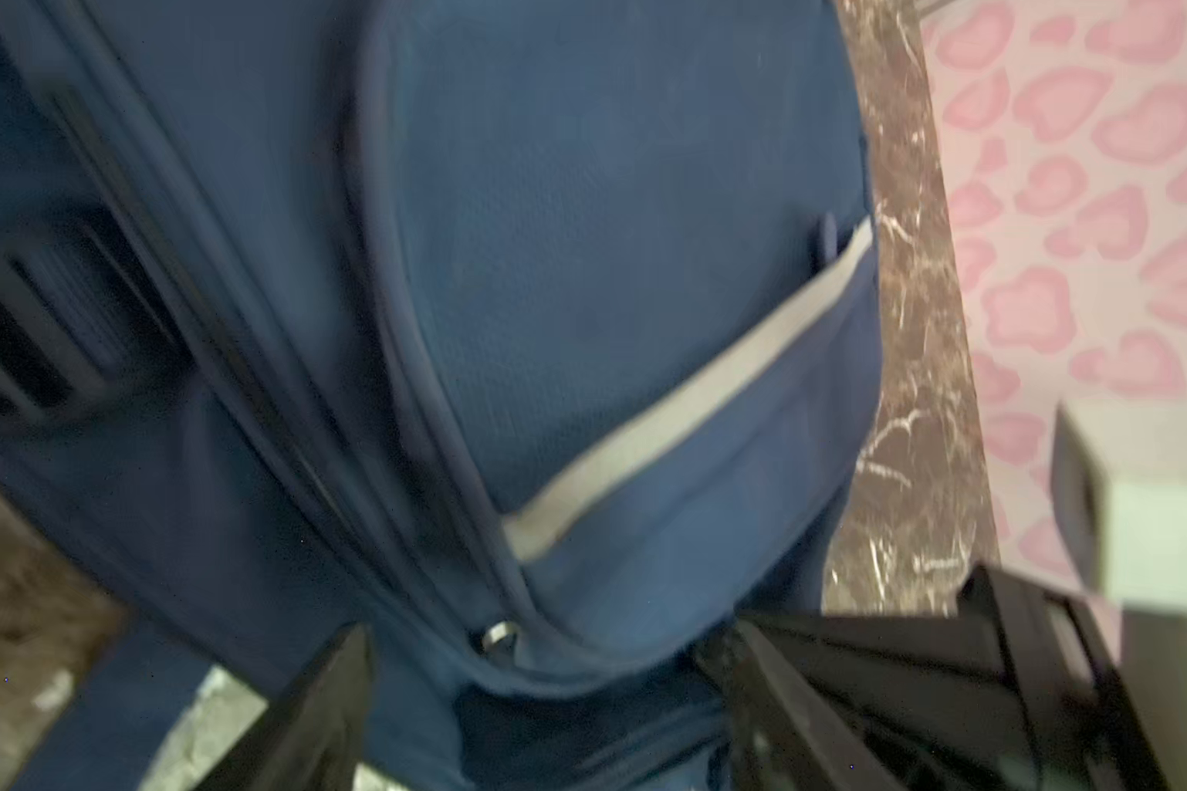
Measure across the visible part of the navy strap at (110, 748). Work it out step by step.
Actual size ≈ 2.3 cm
Opposite edges: (62, 713), (144, 773)
Apparent size = sqrt((144 - 62)^2 + (773 - 713)^2) = 102 px
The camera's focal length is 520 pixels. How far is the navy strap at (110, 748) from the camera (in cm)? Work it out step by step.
Distance from the camera = focal length * actual size / apparent size = 520 * 2.3 / 102 = 11.7 cm
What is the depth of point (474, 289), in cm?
10.2
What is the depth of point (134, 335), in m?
0.100
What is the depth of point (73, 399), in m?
0.095
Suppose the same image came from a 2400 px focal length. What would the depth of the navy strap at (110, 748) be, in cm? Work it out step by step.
Distance from the camera = focal length * actual size / apparent size = 2400 * 2.3 / 102 = 54.1 cm
